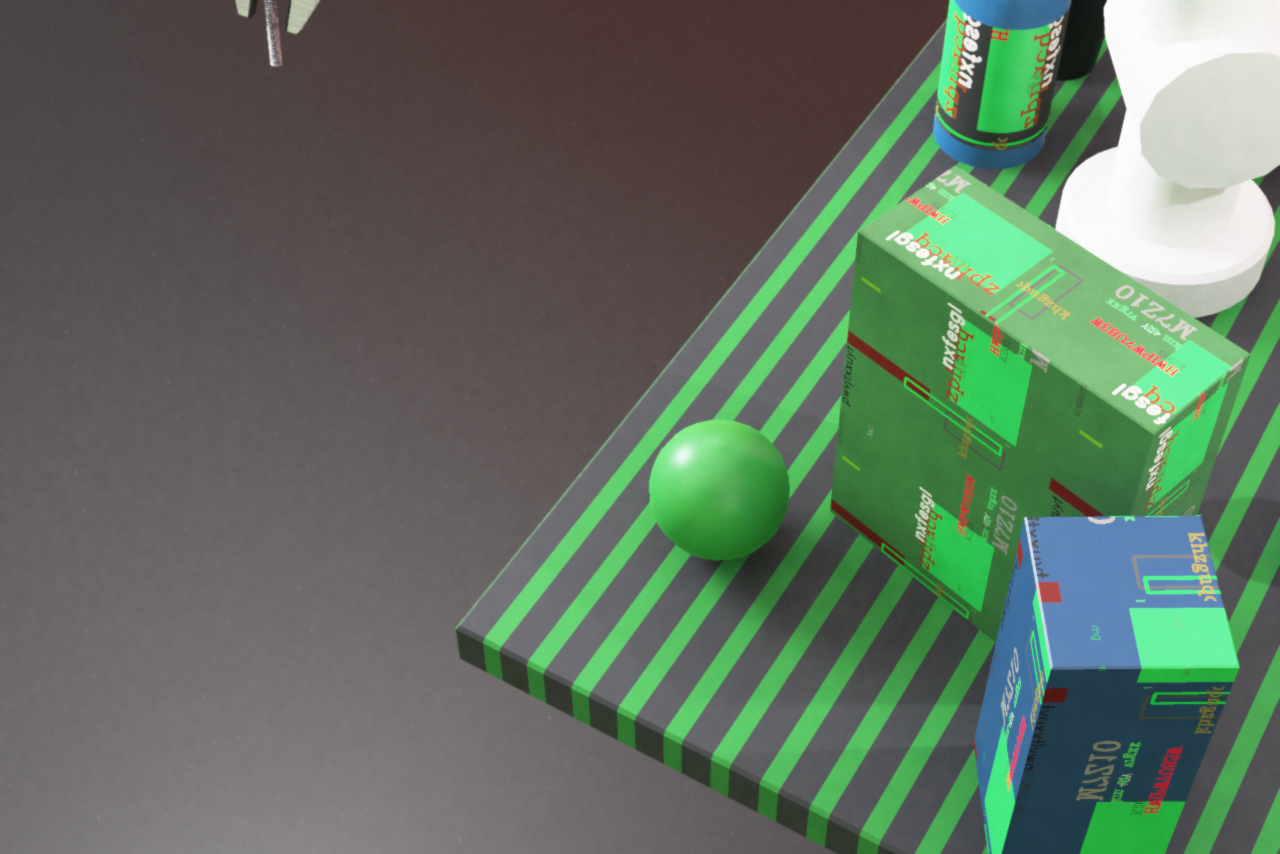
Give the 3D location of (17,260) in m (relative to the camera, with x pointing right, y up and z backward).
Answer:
(-0.805, 0.215, -2.437)

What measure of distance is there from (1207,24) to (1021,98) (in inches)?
7.16

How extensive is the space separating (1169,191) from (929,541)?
258mm

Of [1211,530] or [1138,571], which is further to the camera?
[1211,530]

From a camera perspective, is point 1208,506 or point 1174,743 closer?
point 1174,743

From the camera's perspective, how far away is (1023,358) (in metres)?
0.786

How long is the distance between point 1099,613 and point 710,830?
1.210m

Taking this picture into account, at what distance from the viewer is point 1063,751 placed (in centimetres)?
75.1

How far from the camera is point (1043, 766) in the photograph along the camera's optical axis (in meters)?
0.760

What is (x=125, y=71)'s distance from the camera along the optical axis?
2.691 m

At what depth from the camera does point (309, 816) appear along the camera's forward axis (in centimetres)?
189.8

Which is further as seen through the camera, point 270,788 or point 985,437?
point 270,788

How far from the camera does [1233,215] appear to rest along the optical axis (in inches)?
42.10

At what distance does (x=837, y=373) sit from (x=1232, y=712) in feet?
0.919

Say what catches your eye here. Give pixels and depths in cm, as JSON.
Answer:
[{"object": "bolt", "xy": [273, 32], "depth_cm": 96.6}]

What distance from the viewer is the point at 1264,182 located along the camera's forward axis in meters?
1.139

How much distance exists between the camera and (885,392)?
879 mm

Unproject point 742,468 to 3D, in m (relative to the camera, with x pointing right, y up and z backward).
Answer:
(0.050, -0.020, -0.910)
